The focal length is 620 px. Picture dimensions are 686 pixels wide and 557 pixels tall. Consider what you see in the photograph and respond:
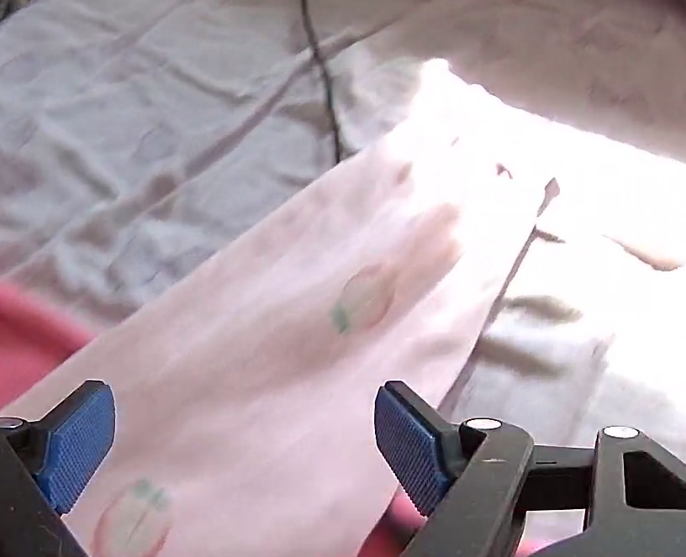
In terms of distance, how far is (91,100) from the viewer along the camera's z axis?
0.356 meters

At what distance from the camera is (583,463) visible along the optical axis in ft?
0.293

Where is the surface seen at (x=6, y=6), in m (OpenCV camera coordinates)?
(-0.755, -0.626, 1.189)

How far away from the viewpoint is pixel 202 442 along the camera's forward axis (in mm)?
228

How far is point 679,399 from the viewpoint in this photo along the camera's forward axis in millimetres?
293

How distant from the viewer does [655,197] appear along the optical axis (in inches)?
14.72

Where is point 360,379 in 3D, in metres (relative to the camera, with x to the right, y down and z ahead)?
(0.008, 0.043, 0.266)

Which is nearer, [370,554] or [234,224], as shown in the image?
[370,554]

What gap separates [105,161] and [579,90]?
0.334m

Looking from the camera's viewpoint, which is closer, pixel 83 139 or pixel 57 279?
pixel 57 279

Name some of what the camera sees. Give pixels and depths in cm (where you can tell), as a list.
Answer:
- grey sheet (150,70): 37.9 cm
- black cable (304,3)

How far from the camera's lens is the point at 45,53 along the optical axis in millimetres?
380

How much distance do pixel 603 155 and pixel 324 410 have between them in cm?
26.5

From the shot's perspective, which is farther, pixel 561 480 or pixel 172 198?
pixel 172 198

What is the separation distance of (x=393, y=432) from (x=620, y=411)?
0.699ft

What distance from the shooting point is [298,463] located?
23.3 cm

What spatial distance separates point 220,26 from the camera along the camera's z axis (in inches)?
16.32

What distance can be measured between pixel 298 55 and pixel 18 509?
15.02 inches
